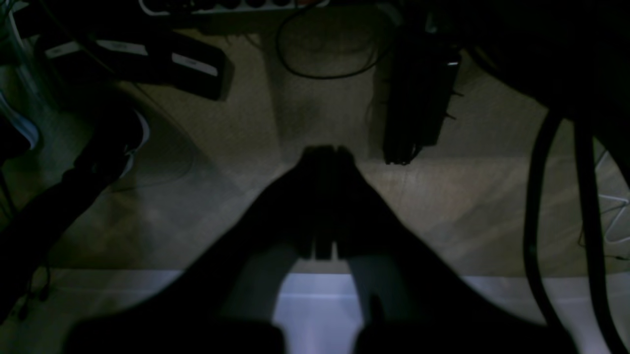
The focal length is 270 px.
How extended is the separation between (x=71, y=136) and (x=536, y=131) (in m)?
1.28

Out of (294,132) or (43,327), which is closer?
(294,132)

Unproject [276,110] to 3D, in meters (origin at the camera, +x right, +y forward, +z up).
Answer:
(-0.110, 0.670, 0.174)

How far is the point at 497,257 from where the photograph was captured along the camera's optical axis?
1.06m

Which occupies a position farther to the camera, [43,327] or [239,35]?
[43,327]

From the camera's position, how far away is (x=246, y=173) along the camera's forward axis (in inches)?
31.74

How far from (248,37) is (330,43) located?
174 mm

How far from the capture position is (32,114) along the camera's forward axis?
2.313ft

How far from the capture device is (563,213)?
91.7cm

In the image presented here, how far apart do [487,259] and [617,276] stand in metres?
0.55

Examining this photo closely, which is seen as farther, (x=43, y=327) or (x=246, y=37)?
(x=43, y=327)

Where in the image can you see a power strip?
[237,7]

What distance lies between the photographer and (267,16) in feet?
1.77

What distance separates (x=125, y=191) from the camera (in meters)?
0.87

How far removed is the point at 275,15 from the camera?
0.54m

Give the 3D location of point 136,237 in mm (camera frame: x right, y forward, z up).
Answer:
(-718, 1035, -224)

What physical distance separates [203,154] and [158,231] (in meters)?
0.46

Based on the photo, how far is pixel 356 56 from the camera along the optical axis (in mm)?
581
